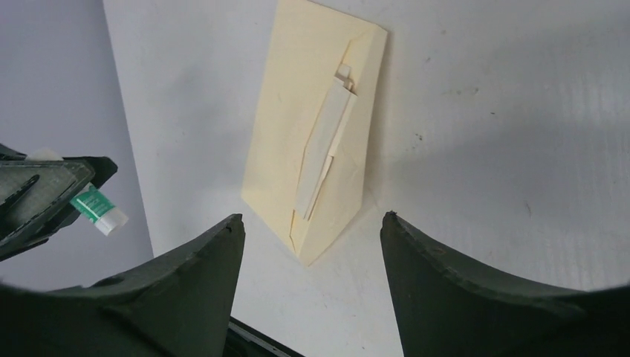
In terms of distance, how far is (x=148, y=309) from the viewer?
0.063 m

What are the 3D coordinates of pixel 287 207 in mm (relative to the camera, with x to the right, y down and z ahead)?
(-28, 26, 323)

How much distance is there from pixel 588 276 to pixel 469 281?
0.439 ft

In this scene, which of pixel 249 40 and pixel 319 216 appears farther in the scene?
pixel 249 40

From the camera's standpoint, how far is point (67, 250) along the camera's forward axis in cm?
63.4

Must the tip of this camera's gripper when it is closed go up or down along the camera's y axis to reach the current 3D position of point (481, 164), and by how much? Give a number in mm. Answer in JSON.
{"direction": "up", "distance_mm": 27}

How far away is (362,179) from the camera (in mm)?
248

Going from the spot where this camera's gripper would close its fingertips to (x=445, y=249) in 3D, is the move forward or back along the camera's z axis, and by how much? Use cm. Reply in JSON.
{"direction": "back", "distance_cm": 5.2}

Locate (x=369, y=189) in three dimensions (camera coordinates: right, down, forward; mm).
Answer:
(41, 6, 245)

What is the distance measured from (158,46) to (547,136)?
0.527 meters

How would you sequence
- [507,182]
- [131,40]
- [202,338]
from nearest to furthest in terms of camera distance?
[202,338], [507,182], [131,40]

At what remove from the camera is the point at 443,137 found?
0.648ft

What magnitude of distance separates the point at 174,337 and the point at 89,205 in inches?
8.25

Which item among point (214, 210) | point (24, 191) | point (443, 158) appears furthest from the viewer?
point (214, 210)

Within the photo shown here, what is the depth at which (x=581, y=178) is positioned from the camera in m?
0.153

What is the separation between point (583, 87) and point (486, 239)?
0.092 metres

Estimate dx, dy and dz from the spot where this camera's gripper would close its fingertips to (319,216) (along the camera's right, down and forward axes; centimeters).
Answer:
(0.5, 1.4, 14.1)

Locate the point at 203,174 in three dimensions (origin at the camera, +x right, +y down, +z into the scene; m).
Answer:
(-0.157, -0.010, 0.451)

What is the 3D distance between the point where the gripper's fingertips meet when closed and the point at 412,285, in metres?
0.060

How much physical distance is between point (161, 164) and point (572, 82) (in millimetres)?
581

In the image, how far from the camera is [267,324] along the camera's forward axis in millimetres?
392

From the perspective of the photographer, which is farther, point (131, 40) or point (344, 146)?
point (131, 40)

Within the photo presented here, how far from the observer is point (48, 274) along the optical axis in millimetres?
615

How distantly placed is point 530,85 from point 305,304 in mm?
269

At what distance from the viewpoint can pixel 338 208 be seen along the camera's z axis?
10.68 inches

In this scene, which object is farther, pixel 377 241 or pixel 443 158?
pixel 377 241

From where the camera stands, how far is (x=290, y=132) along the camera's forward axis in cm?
30.1
